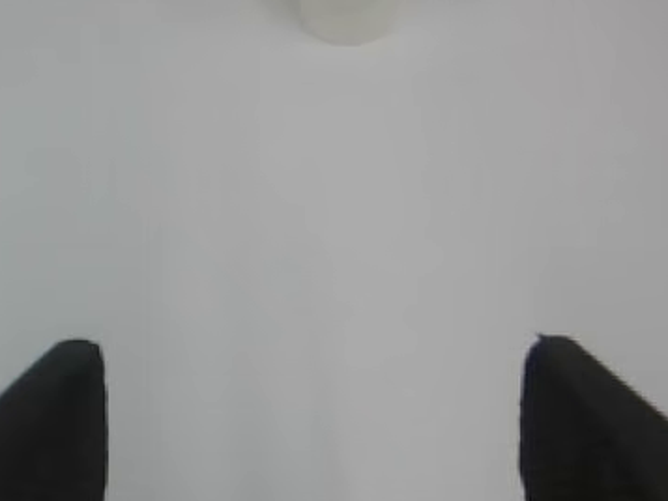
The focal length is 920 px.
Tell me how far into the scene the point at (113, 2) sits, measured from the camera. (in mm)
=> 500 mm
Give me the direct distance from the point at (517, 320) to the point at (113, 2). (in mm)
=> 280 mm
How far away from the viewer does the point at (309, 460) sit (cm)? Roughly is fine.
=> 37 cm
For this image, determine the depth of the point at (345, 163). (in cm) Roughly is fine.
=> 44 cm
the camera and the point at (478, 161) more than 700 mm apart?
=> No
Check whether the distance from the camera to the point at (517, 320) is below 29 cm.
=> No
